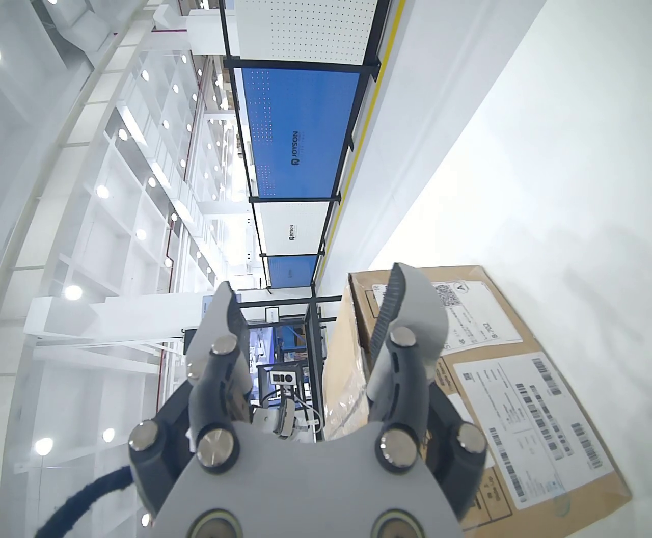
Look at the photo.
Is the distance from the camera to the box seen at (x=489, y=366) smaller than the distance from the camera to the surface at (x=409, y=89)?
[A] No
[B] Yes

B

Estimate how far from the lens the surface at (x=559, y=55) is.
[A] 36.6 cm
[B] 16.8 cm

B

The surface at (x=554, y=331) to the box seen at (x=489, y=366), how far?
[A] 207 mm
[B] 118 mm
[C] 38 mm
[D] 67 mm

D

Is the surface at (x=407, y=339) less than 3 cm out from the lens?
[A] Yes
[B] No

B

